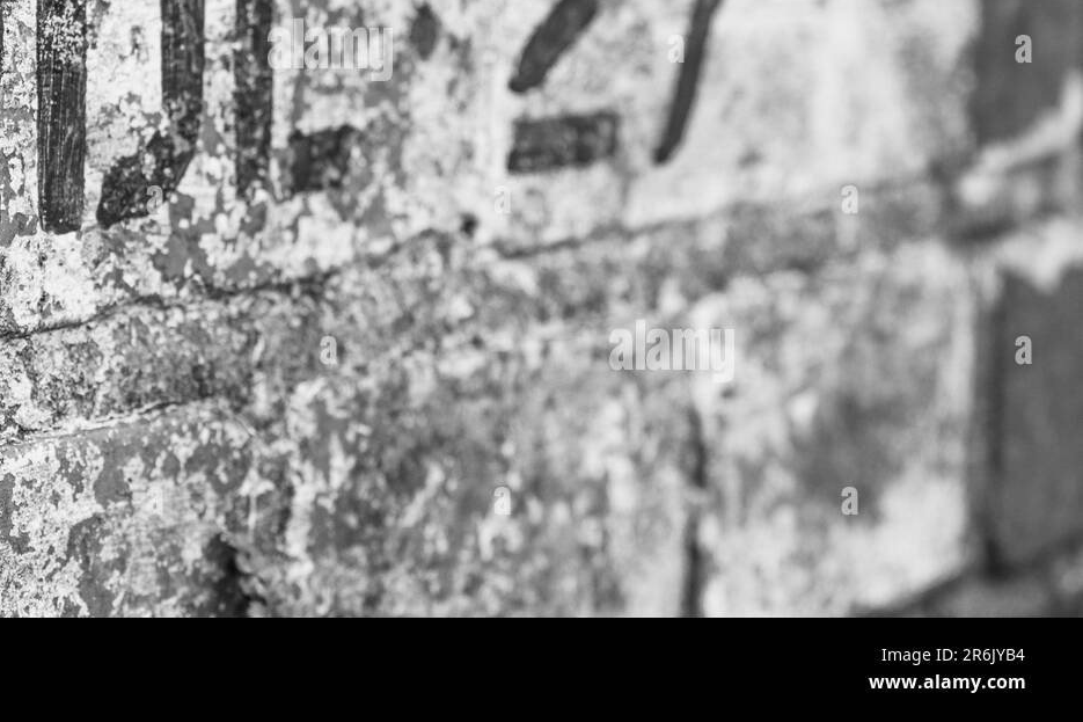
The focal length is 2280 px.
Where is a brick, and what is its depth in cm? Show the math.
Location: (842, 431)
Edge pixels: (795, 612), (891, 250)
Apparent size = √((891 - 795)² + (612 - 250)²) = 375 px
Real size ≈ 7.2 cm
Depth = focal length · real size / apparent size = 2280 · 7.2 / 375 = 43.8 cm
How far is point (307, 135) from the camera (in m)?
0.355
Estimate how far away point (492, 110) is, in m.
0.378
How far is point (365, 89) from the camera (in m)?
0.361
